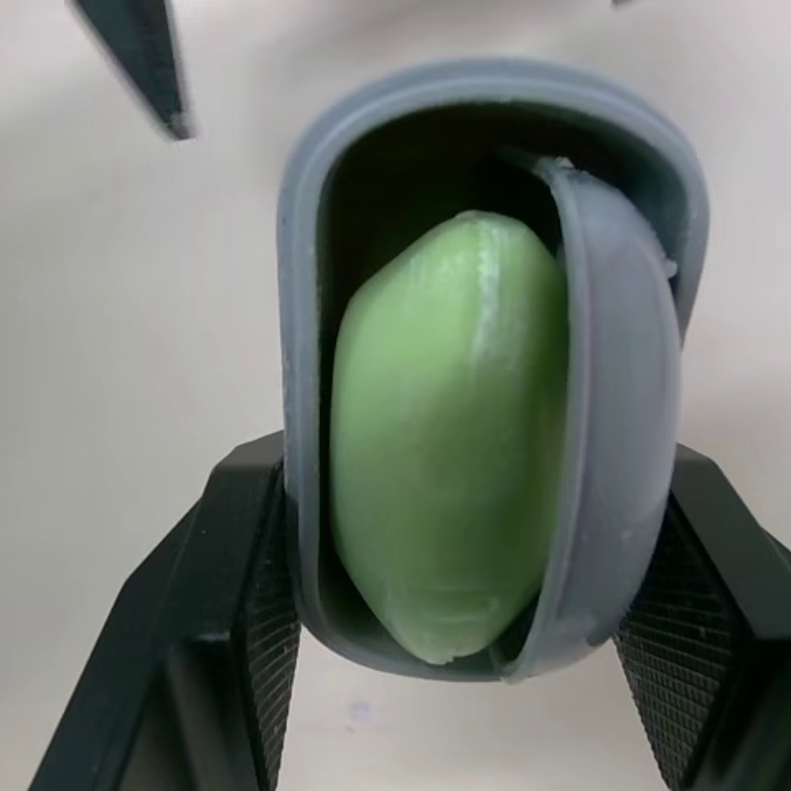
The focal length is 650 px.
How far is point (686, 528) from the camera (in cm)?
6.5
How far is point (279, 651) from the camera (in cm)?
6.7
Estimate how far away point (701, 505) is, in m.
0.07
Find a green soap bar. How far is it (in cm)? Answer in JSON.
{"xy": [452, 341], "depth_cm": 5.4}
